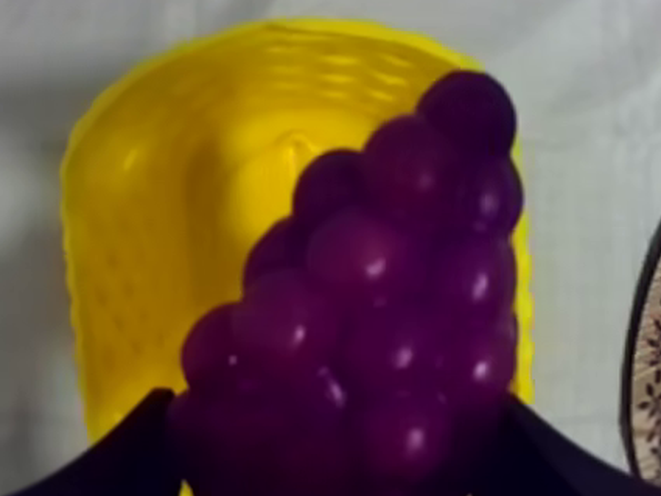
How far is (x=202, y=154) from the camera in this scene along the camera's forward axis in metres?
0.322

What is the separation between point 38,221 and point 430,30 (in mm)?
268

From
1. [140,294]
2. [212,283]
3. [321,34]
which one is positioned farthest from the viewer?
[212,283]

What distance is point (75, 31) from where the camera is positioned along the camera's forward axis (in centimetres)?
33.8

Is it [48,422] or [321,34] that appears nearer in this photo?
[321,34]

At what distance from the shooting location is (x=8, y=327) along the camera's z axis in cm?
34.3

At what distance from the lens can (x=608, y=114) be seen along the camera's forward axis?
0.345 meters

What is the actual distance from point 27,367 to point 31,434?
0.152 feet

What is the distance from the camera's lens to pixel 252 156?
33.5 cm

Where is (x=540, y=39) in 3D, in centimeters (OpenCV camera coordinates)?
(13.2, -13.0, 34.5)

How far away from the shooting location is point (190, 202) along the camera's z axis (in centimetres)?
32.4

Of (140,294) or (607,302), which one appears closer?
(140,294)

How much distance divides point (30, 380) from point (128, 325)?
13.7 centimetres

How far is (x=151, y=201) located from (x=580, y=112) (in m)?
0.259

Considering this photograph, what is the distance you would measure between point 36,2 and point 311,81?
202mm

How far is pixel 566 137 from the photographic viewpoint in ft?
1.137

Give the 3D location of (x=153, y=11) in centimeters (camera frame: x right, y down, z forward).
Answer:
(-10.9, -14.7, 34.1)

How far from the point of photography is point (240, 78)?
276mm

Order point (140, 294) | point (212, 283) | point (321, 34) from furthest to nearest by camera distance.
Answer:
point (212, 283), point (140, 294), point (321, 34)

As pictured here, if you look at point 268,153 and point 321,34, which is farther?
point 268,153

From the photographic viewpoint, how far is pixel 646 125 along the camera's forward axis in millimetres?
344

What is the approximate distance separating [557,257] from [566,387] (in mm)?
83

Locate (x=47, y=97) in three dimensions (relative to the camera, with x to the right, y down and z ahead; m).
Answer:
(-0.176, -0.095, 0.339)
